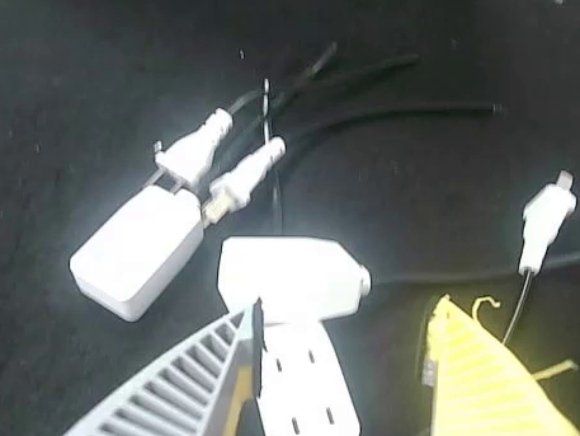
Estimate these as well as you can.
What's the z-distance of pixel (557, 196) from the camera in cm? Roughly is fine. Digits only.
26
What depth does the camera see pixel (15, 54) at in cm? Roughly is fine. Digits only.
32
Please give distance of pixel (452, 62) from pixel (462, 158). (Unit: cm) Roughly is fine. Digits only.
7
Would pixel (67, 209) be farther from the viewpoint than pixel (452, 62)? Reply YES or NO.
NO
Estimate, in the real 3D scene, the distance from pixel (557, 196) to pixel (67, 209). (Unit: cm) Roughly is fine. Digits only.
22
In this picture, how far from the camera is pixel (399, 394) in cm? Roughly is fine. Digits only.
22
